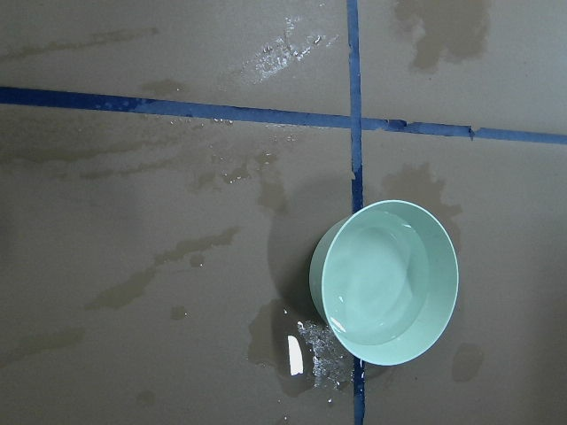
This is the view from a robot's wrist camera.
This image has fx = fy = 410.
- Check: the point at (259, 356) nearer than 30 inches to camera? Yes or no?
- yes
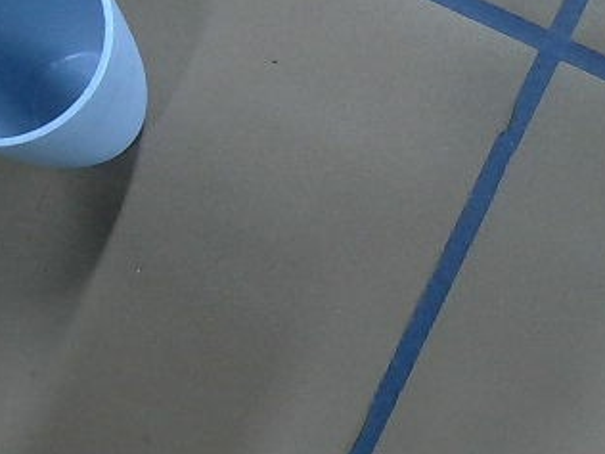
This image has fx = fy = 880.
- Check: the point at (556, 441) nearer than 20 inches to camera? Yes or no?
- yes
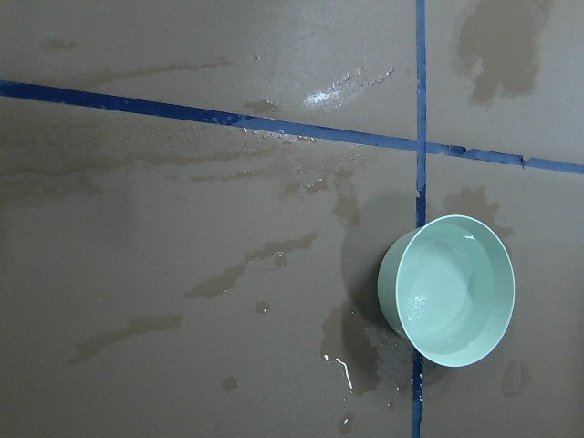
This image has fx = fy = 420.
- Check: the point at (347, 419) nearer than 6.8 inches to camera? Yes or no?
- no
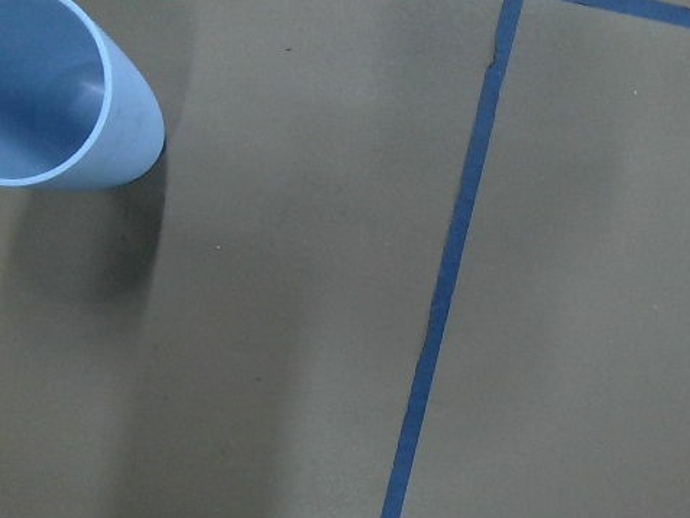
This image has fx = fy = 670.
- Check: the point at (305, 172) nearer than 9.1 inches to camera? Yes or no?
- no
